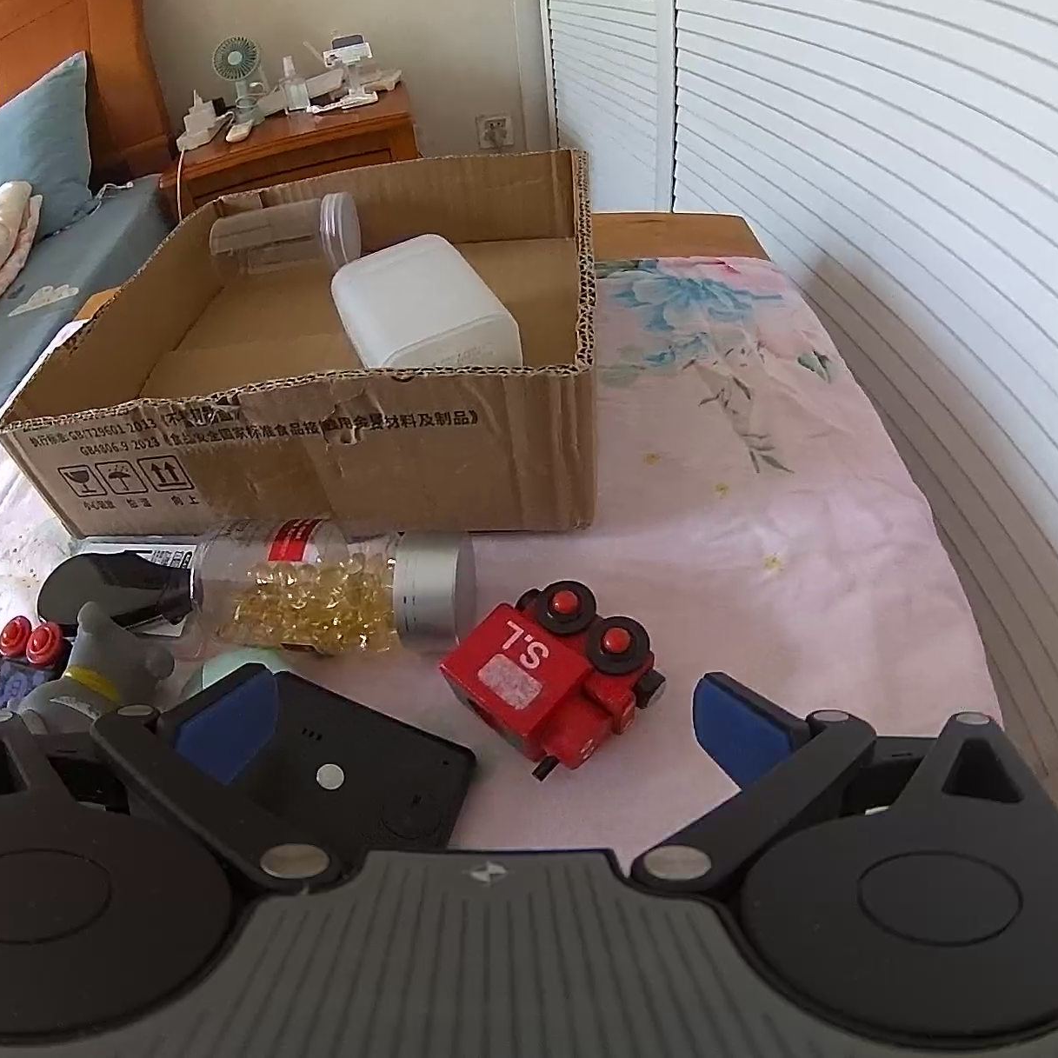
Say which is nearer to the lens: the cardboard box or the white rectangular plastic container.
the cardboard box

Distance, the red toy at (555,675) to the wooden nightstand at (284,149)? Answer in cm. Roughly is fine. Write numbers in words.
one hundred twelve centimetres

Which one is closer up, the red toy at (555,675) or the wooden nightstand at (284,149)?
the red toy

